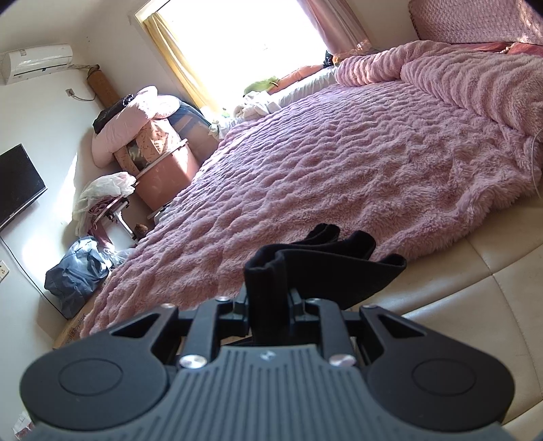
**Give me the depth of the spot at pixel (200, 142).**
Approximately 2.165 m.

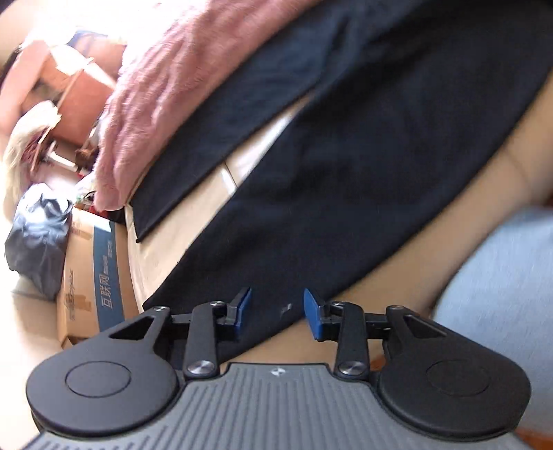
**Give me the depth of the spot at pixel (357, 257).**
Approximately 0.158 m.

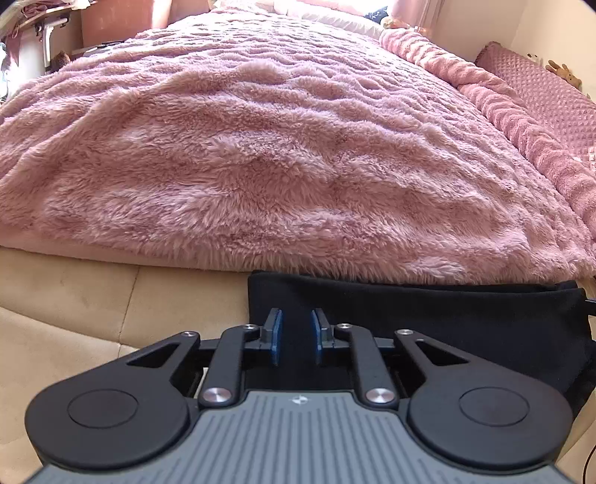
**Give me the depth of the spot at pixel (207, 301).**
Approximately 0.194 m.

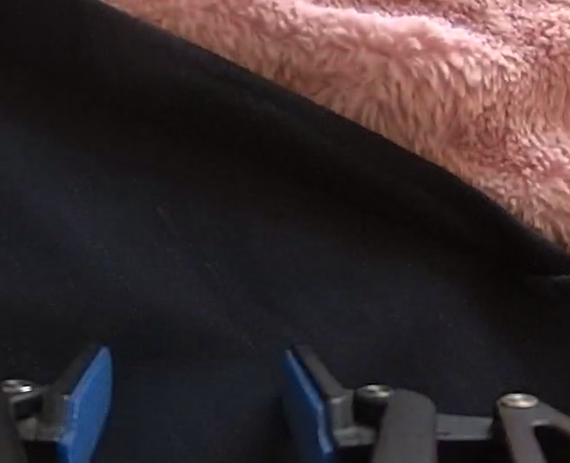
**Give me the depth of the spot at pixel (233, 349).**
Approximately 0.156 m.

